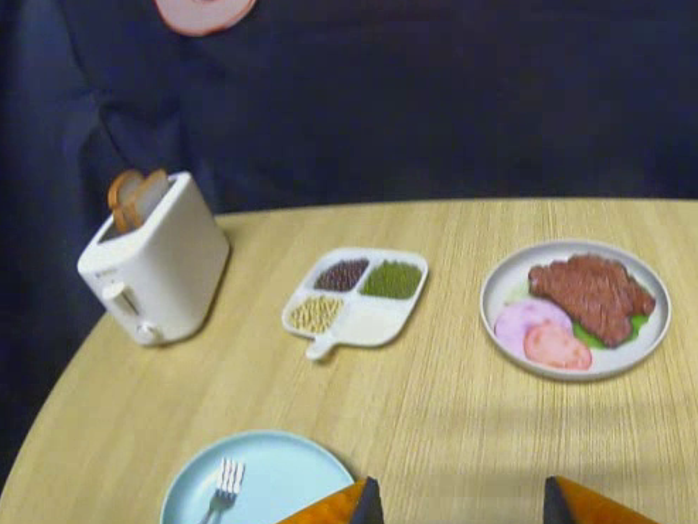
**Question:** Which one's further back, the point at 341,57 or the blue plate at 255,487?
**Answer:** Farther: the point at 341,57

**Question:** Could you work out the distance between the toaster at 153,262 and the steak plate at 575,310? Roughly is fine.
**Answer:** It comes to 48 centimeters.

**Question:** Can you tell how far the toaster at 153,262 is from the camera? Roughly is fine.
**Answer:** It's 53 centimeters away.

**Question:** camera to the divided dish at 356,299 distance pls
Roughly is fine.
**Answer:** Approximately 56 centimeters.

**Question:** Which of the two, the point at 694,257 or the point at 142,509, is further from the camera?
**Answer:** The point at 694,257, I'd say.

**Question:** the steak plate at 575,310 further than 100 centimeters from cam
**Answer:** no

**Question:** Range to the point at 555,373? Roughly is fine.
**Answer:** It's about 38 centimeters away.

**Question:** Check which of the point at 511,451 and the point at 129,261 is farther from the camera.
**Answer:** The point at 129,261 is the more distant one.

